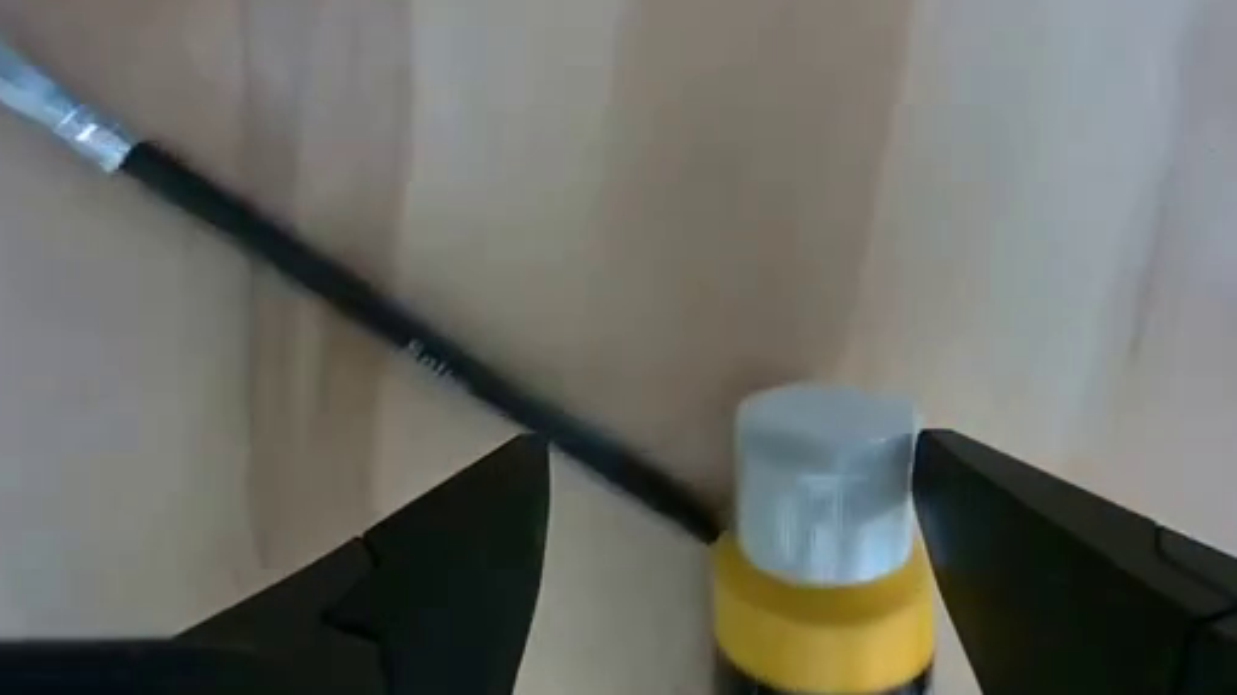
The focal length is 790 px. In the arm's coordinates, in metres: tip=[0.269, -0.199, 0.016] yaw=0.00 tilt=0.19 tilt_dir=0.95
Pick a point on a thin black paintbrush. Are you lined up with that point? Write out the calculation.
Thin black paintbrush: pixel (366, 308)
Going straight down, the gripper lands at: (740, 452)
Error right in the image ~ -0.056 m
Error up in the image ~ 0.020 m
Image right, in the arm's axes = (cos(yaw), sin(yaw)) = (cos(0.00), sin(0.00)) = (1.000, 0.000)
Image up, in the arm's axes = (-sin(yaw), cos(yaw)) = (0.000, 1.000)
Move = error right * image right + error up * image up = -0.056 * (1.000, 0.000) + 0.020 * (0.000, 1.000) = (-0.056, 0.020) m
Goal = tip + move = (0.269, -0.199) + (-0.056, 0.020) = (0.213, -0.179) m
Length of the move = sqrt((-0.056)**2 + 0.020**2) = 0.059 m
Lined up (within 0.02 m)? 0.059 >= 0.02, so no
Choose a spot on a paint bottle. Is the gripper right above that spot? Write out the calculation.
Paint bottle: pixel (821, 565)
Going straight down, the gripper lands at: (740, 452)
Error right in the image ~ 0.011 m
Error up in the image ~ -0.016 m
Image right, in the arm's axes = (cos(yaw), sin(yaw)) = (cos(0.00), sin(0.00)) = (1.000, 0.000)
Image up, in the arm's axes = (-sin(yaw), cos(yaw)) = (0.000, 1.000)
Move = error right * image right + error up * image up = 0.011 * (1.000, 0.000) + (-0.016) * (0.000, 1.000) = (0.011, -0.016) m
Goal = tip + move = (0.269, -0.199) + (0.011, -0.016) = (0.280, -0.215) m
Length of the move = sqrt(0.011**2 + (-0.016)**2) = 0.019 m
Lined up (within 0.02 m)? 0.019 < 0.02, so yes
